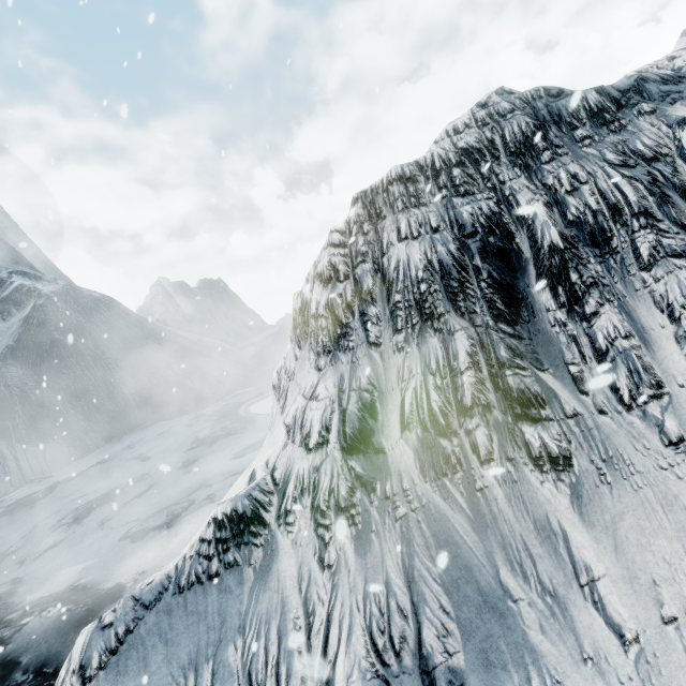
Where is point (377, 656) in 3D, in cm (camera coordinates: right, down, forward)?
(25, 221, 242)

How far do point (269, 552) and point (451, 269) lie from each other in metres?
3.59

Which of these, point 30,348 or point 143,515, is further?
point 30,348

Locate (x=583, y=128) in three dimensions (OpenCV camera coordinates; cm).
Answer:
(309, -276, 441)

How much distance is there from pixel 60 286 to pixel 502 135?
2866 centimetres

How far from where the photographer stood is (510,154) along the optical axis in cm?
453

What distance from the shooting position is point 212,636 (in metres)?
2.88

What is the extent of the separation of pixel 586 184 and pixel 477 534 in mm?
4016

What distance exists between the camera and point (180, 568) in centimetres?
340

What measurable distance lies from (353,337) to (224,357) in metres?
26.6

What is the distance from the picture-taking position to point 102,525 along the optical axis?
8070 millimetres

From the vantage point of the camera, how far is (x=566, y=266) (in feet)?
11.9

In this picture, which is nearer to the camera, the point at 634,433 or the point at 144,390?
the point at 634,433

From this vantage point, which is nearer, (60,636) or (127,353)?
(60,636)

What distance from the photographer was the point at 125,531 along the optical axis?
7340 mm

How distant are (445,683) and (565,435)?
6.80ft

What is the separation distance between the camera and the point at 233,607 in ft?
9.98

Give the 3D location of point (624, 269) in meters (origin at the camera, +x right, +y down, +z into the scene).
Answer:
(2.88, -0.75, 3.51)

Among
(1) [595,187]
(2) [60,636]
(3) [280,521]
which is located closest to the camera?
(3) [280,521]

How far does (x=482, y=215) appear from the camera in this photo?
168 inches

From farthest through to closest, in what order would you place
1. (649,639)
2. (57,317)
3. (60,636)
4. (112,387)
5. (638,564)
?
(57,317), (112,387), (60,636), (638,564), (649,639)

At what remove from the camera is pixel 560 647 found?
2.27 meters

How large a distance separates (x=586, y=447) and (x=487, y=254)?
225cm
